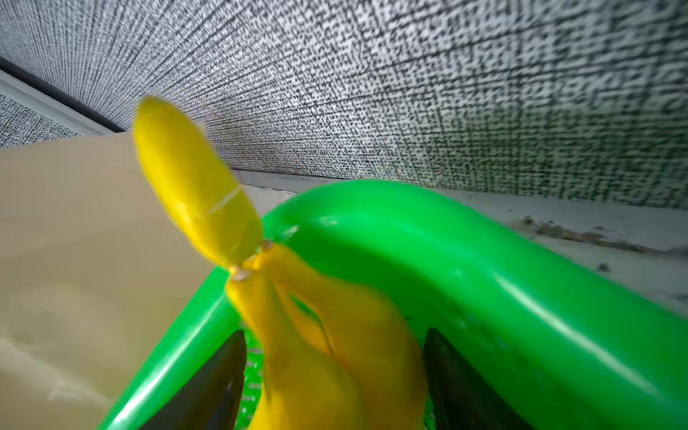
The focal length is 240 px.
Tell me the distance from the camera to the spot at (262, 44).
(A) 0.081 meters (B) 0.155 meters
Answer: B
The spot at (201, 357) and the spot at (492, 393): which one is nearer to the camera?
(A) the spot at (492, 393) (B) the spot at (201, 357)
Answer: A
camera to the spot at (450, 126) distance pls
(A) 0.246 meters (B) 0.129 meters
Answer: B
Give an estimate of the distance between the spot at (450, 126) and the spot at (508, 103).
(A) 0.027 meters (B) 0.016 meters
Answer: A
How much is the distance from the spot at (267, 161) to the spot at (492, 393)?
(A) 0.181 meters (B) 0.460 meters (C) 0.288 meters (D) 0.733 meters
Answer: C
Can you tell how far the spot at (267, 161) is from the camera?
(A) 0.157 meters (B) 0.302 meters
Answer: B
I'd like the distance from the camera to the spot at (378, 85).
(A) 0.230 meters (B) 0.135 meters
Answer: B
